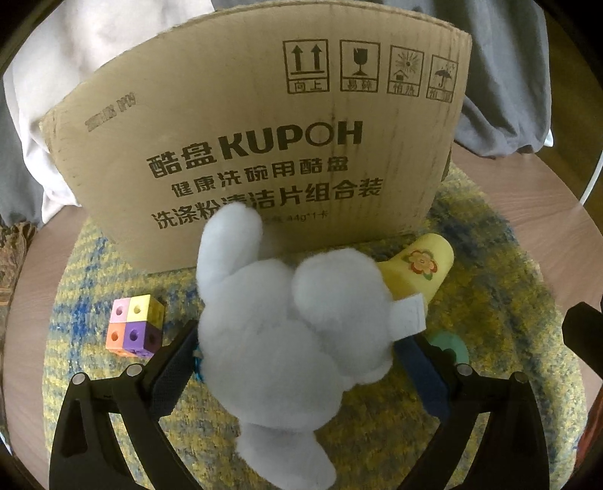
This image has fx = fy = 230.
Operator: Which one's nearer, the spot at pixel column 293, row 90 or the spot at pixel column 129, row 278?
(1) the spot at pixel column 293, row 90
(2) the spot at pixel column 129, row 278
Robot: (1) the spot at pixel column 293, row 90
Operator: what depth is the spot at pixel column 253, row 293 at
(1) 9.4 inches
(2) 6.7 inches
(3) 3.4 inches
(4) 4.7 inches
Robot: (3) 3.4 inches
Operator: The spot at pixel column 267, row 241: how much farther than the spot at pixel column 278, row 401?
(1) 4.6 inches
(2) 3.2 inches
Robot: (2) 3.2 inches
Operator: Given the spot at pixel column 367, row 196 and the spot at pixel column 449, row 208, return the one closer to the camera.
(1) the spot at pixel column 449, row 208
(2) the spot at pixel column 367, row 196
Robot: (2) the spot at pixel column 367, row 196
Operator: I want to know how far the spot at pixel column 367, row 196 is from the spot at pixel column 293, row 90.
(1) 0.3 inches
(2) 2.9 inches
(3) 0.7 inches
(4) 1.4 inches
Robot: (2) 2.9 inches
Operator: how far apart the spot at pixel column 253, row 293 and the spot at pixel column 267, row 241
(1) 1.5 inches
(2) 4.8 inches
(3) 2.7 inches
Robot: (3) 2.7 inches
